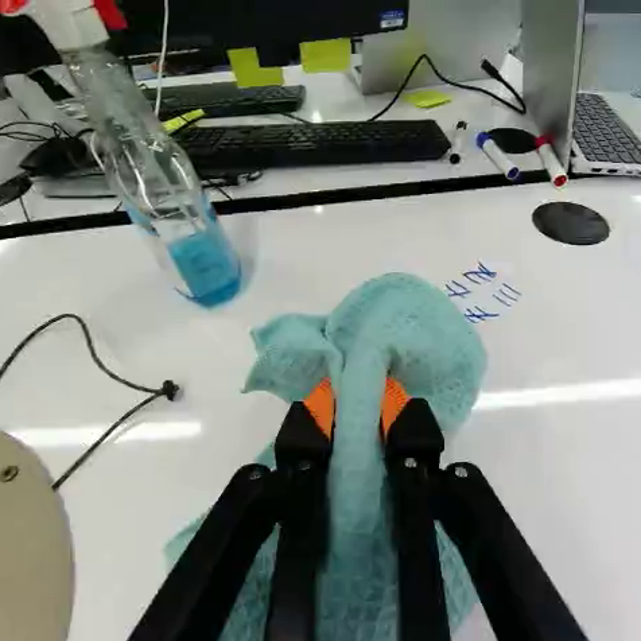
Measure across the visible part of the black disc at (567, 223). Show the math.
True size ≈ 8.9 cm
Opposite edges: (535, 223), (608, 223)
Size in the image = 608 - 535 = 73 px
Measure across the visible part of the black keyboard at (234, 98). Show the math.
True size ≈ 28.6 cm
Opposite edges: (162, 103), (305, 94)
Size in the image = √((305 - 162)² + (103 - 94)²) = 143 px
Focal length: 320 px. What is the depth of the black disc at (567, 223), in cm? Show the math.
Depth = focal length · true size / size in the image = 320 · 8.9 / 73 = 39.0 cm
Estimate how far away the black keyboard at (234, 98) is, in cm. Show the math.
Depth = focal length · true size / size in the image = 320 · 28.6 / 143 = 64.0 cm
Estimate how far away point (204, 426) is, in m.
0.263
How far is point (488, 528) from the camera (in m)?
0.102
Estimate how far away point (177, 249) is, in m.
0.281
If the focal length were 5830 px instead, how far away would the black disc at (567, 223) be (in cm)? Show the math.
Depth = focal length · true size / size in the image = 5830 · 8.9 / 73 = 710.8 cm
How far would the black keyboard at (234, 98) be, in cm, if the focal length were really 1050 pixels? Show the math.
Depth = focal length · true size / size in the image = 1050 · 28.6 / 143 = 210.0 cm
